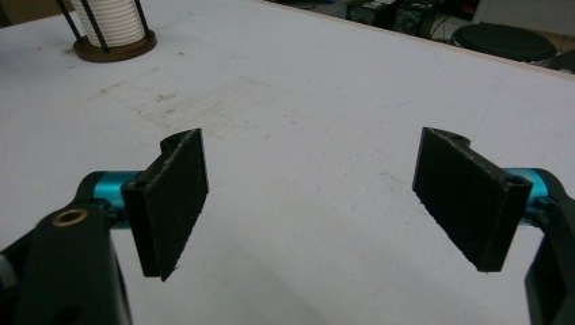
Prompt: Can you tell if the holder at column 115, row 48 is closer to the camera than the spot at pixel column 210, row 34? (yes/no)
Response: Yes

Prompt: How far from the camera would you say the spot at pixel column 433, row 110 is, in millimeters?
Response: 303

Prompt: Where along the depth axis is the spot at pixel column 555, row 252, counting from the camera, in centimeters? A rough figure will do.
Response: 6

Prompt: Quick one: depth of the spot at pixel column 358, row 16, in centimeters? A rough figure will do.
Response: 154

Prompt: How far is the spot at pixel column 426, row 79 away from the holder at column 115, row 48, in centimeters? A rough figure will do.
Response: 40

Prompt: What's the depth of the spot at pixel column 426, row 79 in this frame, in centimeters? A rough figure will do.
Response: 35

